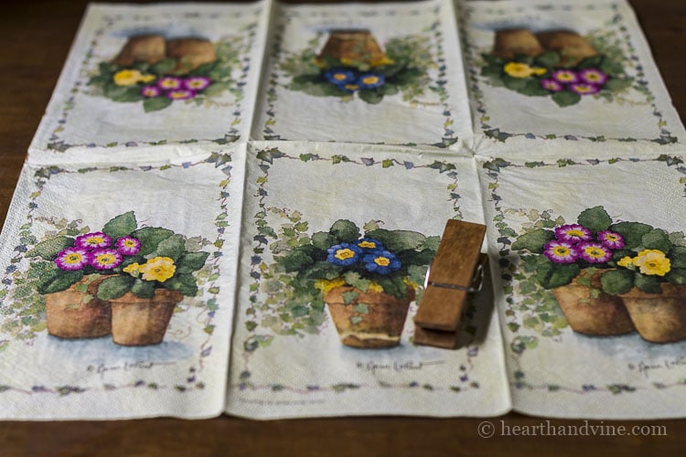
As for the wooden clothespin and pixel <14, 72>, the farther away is pixel <14, 72>.
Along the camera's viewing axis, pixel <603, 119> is 650 mm out.
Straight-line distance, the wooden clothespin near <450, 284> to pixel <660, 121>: 169 mm.
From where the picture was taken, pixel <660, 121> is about 649 mm away.
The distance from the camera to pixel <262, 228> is 585 mm.
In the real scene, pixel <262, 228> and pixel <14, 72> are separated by 196 mm, point to point.
